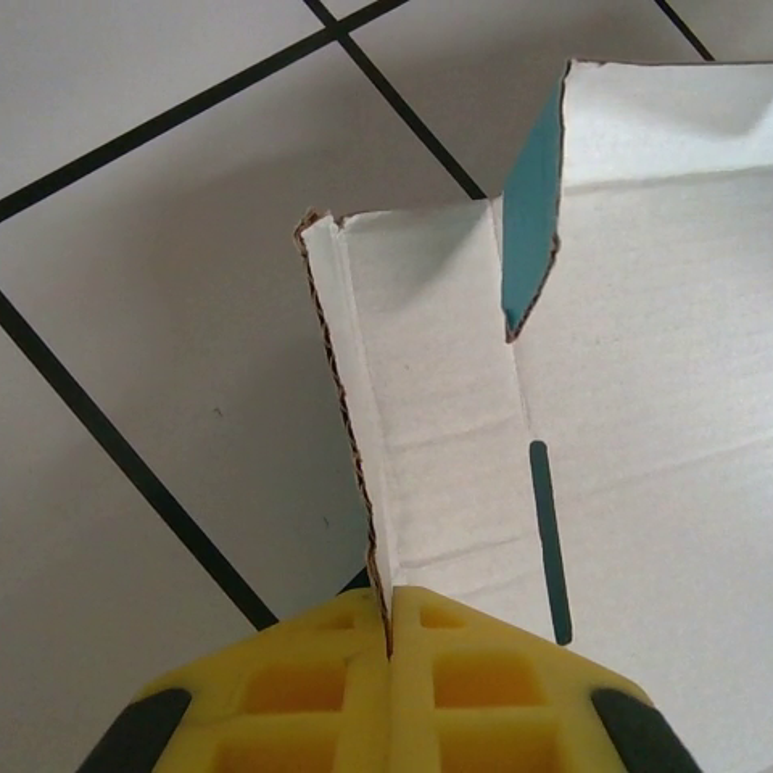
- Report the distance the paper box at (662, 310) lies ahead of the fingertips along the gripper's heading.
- 3.0 in along the approach axis.
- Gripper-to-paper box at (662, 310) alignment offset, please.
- Move 2.7 in to the right and 0.9 in up.
